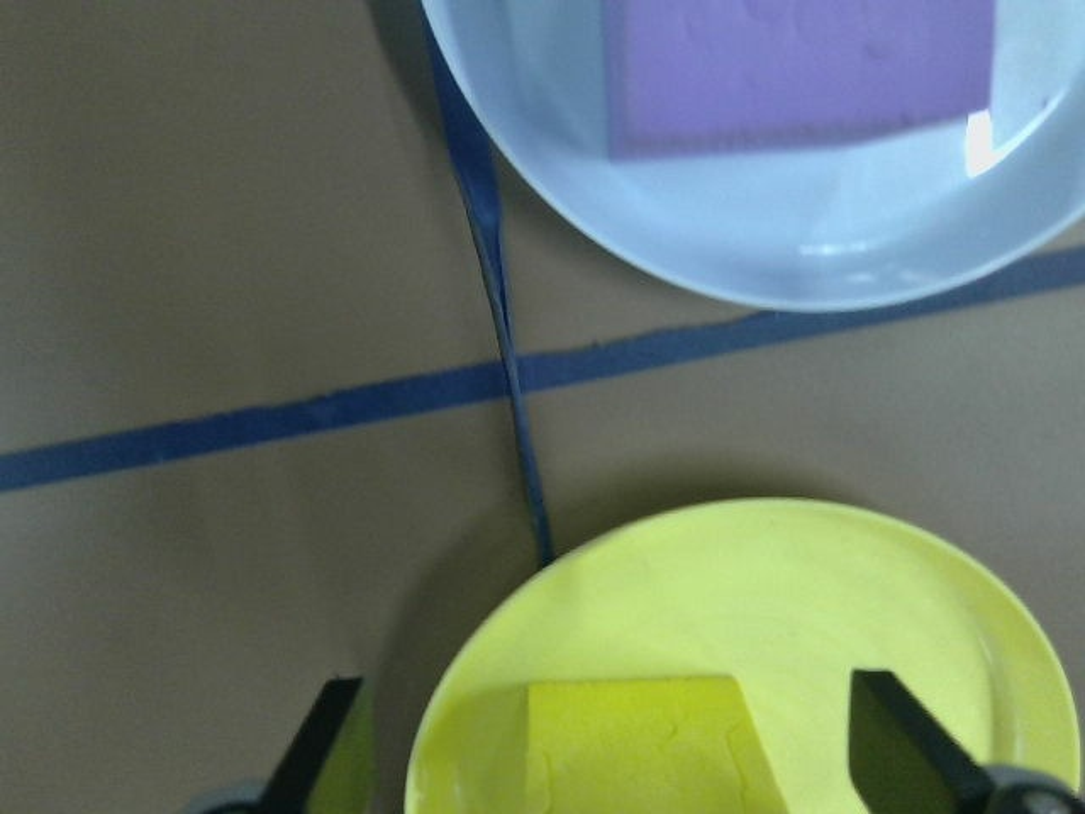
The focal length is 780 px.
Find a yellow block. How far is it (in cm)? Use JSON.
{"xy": [616, 747], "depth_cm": 20.5}
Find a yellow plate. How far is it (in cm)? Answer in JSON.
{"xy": [777, 594], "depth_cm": 22.4}
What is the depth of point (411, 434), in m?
0.21
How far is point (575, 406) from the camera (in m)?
0.21
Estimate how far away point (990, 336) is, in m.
0.21
